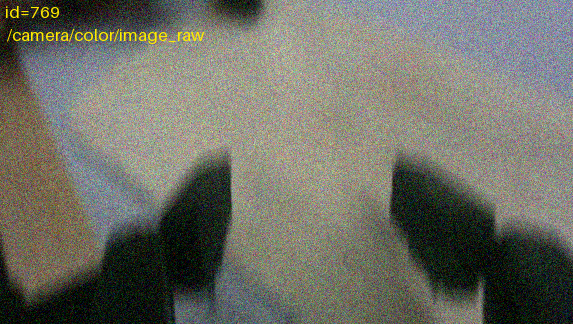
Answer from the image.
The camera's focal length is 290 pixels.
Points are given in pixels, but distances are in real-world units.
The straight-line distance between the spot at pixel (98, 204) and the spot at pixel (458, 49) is 8.4 inches.
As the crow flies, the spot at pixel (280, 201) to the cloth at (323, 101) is 2.4 inches.
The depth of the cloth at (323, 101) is 6.3 inches.
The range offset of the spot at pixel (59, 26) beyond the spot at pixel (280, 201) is 3.1 inches.
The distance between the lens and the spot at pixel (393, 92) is 6.2 inches.
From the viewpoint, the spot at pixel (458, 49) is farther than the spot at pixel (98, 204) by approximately 1.0 inches.
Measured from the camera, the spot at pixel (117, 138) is 6.4 inches away.
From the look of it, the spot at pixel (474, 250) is 2.6 inches from the camera.
